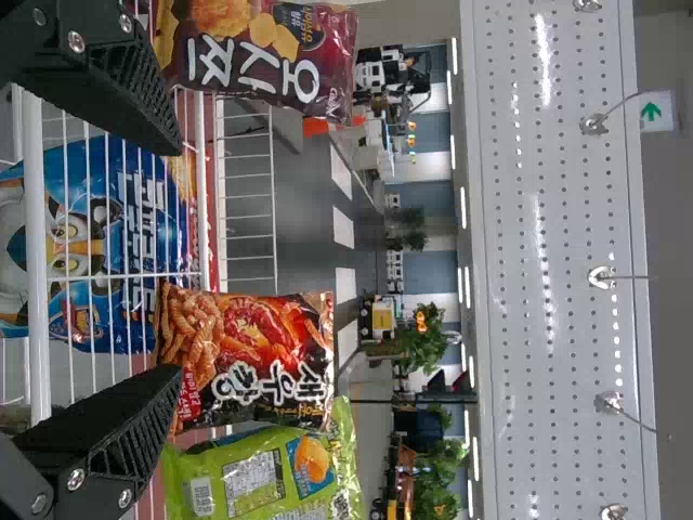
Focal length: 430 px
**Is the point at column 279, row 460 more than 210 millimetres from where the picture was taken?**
Yes.

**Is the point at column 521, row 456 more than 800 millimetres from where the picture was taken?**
No.

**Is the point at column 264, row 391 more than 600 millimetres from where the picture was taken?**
No.

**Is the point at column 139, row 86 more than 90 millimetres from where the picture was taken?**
Yes.

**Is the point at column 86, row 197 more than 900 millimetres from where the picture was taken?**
No.

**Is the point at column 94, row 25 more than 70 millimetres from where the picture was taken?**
Yes.

